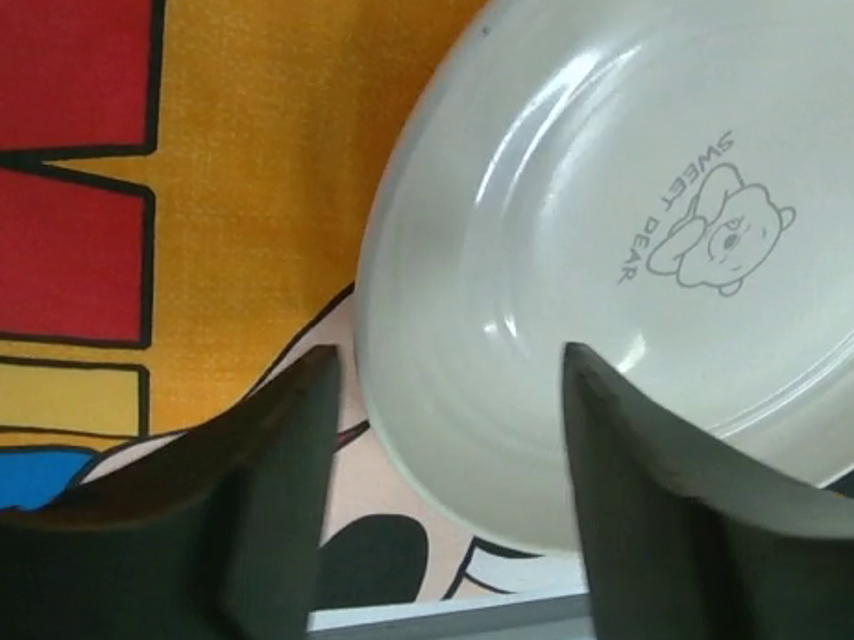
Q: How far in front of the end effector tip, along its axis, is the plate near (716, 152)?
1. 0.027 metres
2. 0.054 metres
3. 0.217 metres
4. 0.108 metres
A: 2.
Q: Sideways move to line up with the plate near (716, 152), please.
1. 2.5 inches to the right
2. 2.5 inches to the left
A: 1.
